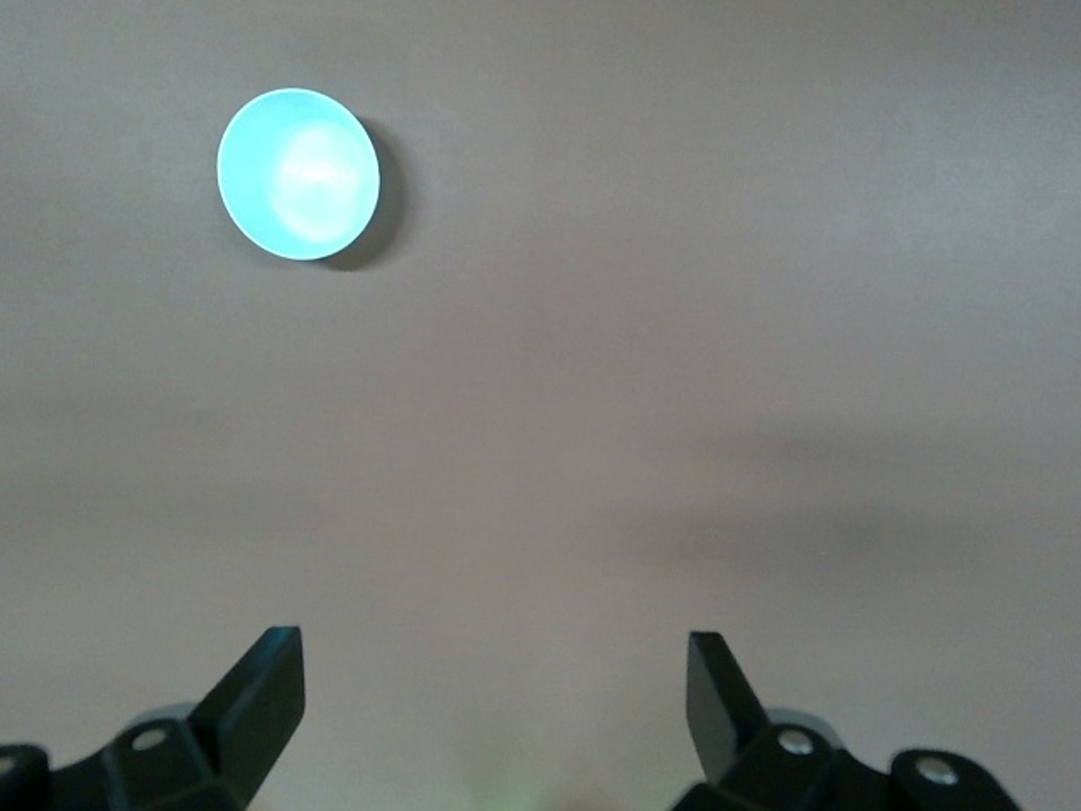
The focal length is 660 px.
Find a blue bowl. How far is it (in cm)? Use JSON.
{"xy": [298, 168], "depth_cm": 51.2}
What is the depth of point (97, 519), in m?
0.585
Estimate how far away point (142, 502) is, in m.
0.580
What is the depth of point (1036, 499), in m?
0.561
